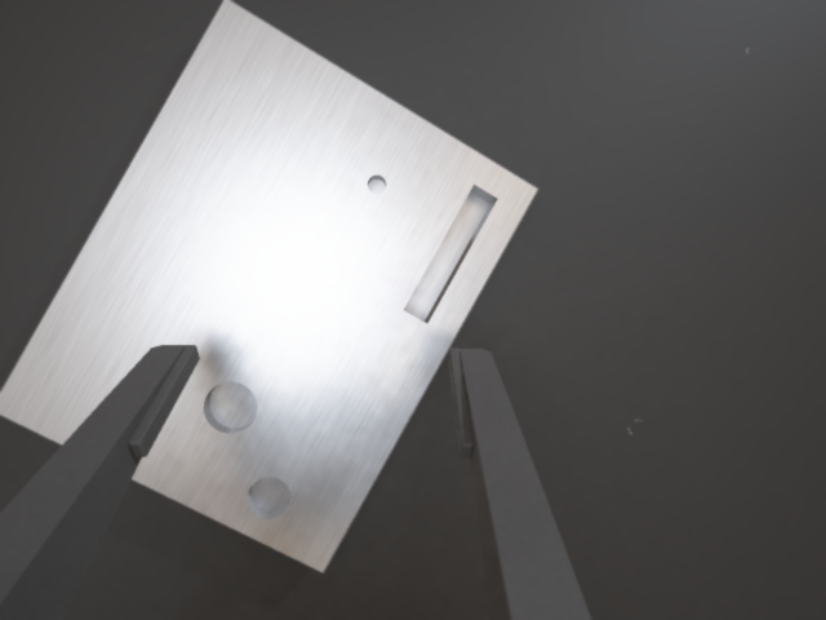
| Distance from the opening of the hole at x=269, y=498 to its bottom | 0.005 meters |
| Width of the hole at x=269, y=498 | 0.012 meters |
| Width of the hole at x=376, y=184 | 0.005 meters |
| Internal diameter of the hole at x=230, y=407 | 0.014 meters |
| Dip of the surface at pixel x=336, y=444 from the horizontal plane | 0 degrees |
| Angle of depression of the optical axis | 84 degrees |
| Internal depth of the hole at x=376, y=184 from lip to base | 0.005 meters |
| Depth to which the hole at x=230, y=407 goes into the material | 0.005 meters |
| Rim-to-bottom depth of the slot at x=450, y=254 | 0.009 meters |
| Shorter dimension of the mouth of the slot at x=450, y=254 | 0.008 meters |
